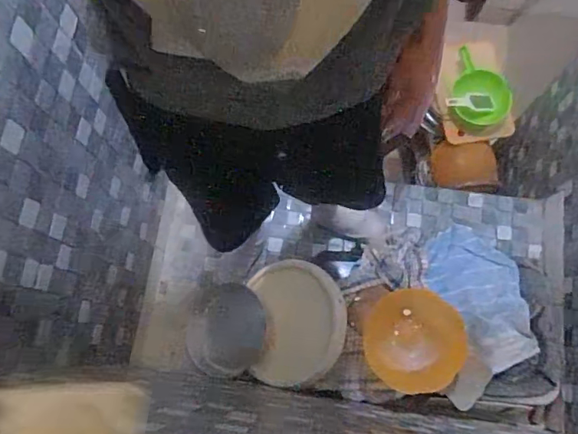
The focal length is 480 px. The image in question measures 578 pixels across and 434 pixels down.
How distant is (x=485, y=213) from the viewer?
1.349m

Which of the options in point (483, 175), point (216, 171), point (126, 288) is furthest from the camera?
point (483, 175)

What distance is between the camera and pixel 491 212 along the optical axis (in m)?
1.341

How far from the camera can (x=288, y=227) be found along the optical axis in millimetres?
1350

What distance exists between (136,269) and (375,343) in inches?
22.75

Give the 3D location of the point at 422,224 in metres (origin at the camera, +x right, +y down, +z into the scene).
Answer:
(0.369, 0.020, 1.334)

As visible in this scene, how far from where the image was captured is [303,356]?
1.127 m

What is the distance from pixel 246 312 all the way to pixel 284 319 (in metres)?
0.104

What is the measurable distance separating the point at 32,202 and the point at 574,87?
51.41 inches

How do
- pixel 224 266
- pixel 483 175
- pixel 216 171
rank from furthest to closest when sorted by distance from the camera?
pixel 483 175 > pixel 224 266 > pixel 216 171

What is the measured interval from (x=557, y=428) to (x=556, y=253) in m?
0.417

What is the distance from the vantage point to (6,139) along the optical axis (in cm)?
62.1

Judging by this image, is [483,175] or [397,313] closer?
[397,313]

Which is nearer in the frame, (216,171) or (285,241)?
(216,171)

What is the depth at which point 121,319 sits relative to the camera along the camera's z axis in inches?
42.86

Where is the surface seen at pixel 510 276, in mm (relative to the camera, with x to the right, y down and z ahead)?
(551, 148, 1198)

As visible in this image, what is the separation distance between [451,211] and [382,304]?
0.407 meters

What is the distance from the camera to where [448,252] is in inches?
49.34

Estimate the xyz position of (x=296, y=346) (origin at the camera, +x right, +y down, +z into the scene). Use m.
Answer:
(0.017, 0.310, 1.152)

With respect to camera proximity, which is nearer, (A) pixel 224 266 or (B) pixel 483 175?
(A) pixel 224 266

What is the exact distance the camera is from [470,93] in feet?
5.025

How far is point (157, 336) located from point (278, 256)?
0.376 m

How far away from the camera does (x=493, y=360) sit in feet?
3.656
